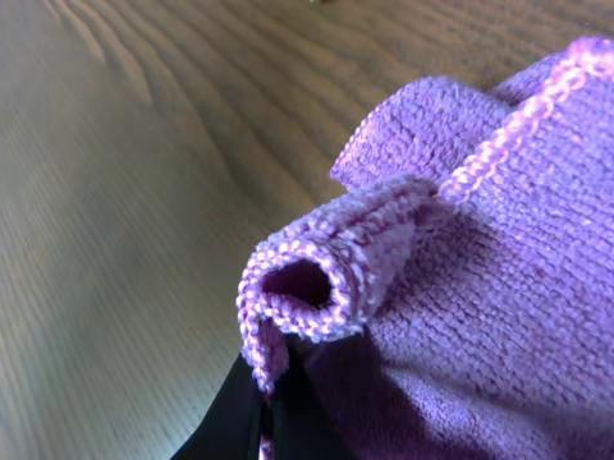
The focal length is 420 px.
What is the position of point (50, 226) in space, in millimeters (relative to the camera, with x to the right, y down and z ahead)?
(-150, -2, 228)

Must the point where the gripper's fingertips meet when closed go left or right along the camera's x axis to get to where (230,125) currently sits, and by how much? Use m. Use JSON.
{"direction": "left", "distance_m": 0.025}

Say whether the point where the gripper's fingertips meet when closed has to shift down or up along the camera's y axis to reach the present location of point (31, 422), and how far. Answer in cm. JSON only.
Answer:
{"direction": "down", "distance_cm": 6.5}

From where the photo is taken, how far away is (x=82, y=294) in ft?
0.67

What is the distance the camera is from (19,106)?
0.27 meters

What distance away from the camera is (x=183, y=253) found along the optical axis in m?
0.18

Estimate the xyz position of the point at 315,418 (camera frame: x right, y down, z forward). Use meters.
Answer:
(0.001, 0.028, 0.063)

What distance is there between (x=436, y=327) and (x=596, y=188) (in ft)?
0.15

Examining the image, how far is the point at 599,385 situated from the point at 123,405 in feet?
0.57

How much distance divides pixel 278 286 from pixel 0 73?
347 millimetres

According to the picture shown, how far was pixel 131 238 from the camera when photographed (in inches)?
7.83

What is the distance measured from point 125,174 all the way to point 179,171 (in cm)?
3.8

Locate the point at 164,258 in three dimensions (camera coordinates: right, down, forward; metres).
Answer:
(-0.066, 0.013, 0.187)

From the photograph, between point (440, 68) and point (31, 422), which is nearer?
point (440, 68)

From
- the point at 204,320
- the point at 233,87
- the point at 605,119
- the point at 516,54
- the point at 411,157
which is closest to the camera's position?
the point at 605,119

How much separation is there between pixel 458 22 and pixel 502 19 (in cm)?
1.4

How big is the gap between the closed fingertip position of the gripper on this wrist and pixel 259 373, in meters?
0.02

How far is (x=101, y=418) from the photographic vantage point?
0.595 ft

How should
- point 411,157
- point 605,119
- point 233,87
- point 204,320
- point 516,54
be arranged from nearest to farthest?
point 605,119 → point 411,157 → point 516,54 → point 204,320 → point 233,87

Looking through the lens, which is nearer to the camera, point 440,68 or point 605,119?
point 605,119

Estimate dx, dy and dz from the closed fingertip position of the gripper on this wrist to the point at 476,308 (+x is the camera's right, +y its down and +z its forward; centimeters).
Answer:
(4.8, -1.7, 0.4)

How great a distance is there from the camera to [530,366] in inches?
3.97

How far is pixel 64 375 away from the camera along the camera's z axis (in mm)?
197

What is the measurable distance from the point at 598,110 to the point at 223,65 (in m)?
0.16

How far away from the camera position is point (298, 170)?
0.550 ft

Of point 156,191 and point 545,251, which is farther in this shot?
point 156,191

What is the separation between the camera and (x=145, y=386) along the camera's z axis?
6.90 inches
